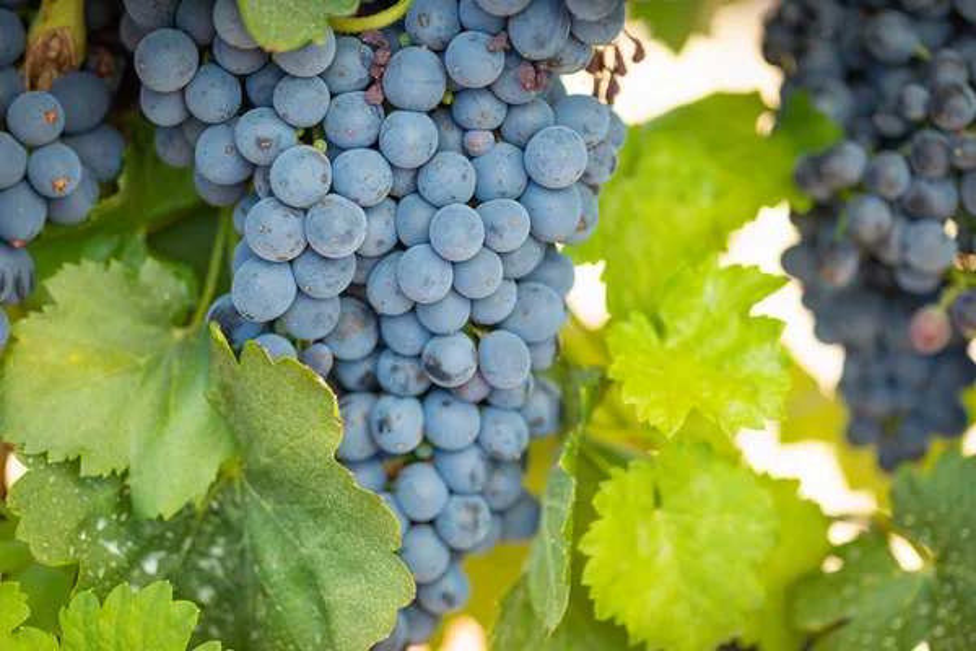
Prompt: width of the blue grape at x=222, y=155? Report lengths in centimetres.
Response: 1.3 cm

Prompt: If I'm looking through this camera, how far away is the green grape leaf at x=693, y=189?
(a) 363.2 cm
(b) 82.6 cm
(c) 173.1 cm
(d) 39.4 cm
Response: (d) 39.4 cm

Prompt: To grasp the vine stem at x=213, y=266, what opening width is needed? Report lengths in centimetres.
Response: 0.3 cm

